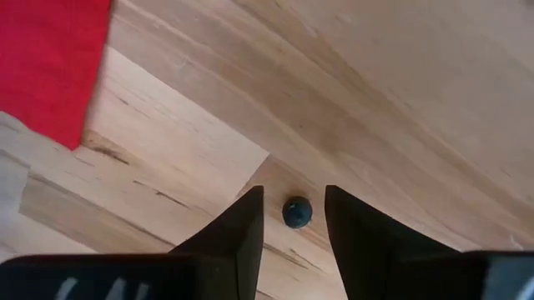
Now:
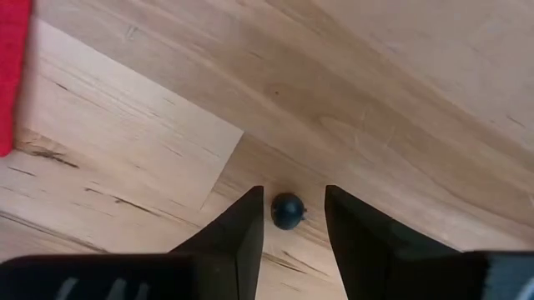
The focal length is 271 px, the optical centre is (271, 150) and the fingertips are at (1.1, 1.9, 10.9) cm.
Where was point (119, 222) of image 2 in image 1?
[158, 209]
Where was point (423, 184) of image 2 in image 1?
[419, 214]
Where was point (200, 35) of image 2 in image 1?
[241, 72]
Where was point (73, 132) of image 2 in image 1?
[128, 136]
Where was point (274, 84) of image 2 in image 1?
[299, 119]
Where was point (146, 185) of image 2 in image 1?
[182, 184]
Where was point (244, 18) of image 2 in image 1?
[280, 63]
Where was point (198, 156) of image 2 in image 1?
[229, 167]
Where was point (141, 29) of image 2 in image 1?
[192, 63]
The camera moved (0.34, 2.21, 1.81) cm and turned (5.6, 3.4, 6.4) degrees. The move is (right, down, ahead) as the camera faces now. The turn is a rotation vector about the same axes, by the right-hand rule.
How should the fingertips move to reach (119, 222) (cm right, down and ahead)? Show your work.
Same point in image 1: (158, 209)
Lens distortion: small
Corrected for the turn = (158, 209) rotated by (-5.6, -3.4, -6.4) degrees = (144, 253)
Shift in y = 253 − 222 = 31 px
Pixels from centre = 253 − 150 = 103 px
Depth = (focal length × move down − pixels from centre × move ahead) / shift = (271 × 2.21 − 103 × 1.81) / 31 = (598.91 − 186.43) / 31 = 412.48 / 31 = 13.3 cm
Right of the camera ≈ -7.6 cm
Down from the camera ≈ 3.6 cm
Offset = (right, down, depth) − fingertips = (-7.6, 3.6, 13.3) − (1.1, 1.9, 10.9) = (-8.7, 1.7, 2.4) cm
Between the fingers? no
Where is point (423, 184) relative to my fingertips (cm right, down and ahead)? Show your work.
Same point in image 1: (419, 214)
Lens distortion: small
Corrected for the turn = (419, 214) rotated by (-5.6, -3.4, -6.4) degrees = (410, 224)
Shift in y = 224 − 184 = 40 px
Pixels from centre = 224 − 150 = 74 px
Depth = (focal length × move down − pixels from centre × move ahead) / shift = (271 × 2.21 − 74 × 1.81) / 40 = (598.91 − 133.94) / 40 = 464.97 / 40 = 11.6 cm
Right of the camera = (x − centre x) × depth / focal length = (423 − 271) × 11.6 / 271 = 6.5 cm
Down from the camera = (y − centre y) × depth / focal length = (184 − 150) × 11.6 / 271 = 1.5 cm
Offset = (right, down, depth) − fingertips = (6.5, 1.5, 11.6) − (1.1, 1.9, 10.9) = (5.4, -0.4, 0.7) cm
Between the fingers? no
